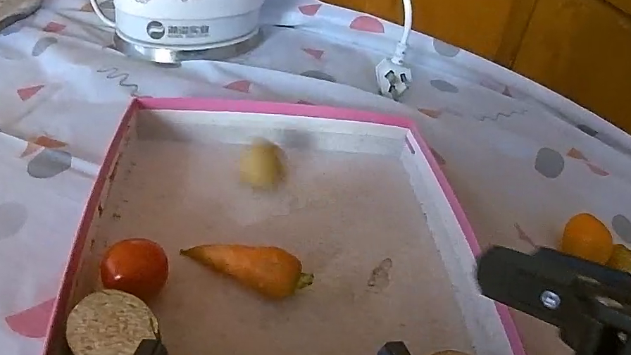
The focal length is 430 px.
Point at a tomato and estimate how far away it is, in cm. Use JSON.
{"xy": [135, 268], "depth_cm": 17.0}
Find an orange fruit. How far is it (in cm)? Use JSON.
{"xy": [586, 237], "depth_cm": 23.8}
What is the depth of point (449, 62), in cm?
41.6
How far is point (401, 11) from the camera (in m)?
0.433
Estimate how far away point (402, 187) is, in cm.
26.6
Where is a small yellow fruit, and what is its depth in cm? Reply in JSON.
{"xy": [259, 165], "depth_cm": 24.8}
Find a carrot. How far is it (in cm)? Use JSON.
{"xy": [248, 268], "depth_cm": 18.8}
